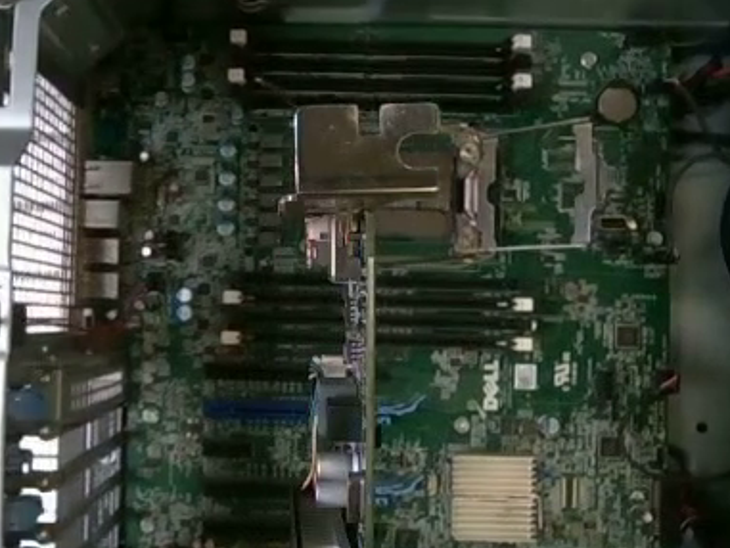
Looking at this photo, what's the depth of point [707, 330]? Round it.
42 centimetres.
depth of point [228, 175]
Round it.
39 centimetres.
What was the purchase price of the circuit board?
The photo cannot show its price.
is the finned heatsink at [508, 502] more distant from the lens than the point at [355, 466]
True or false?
True.
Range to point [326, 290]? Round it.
40 centimetres.
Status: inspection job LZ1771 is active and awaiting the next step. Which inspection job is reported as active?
LZ1771
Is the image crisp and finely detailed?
No, it is somewhat soft and blurry.
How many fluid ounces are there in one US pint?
One US pint contains 16 US fluid ounces.
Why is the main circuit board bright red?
It is green, not red.
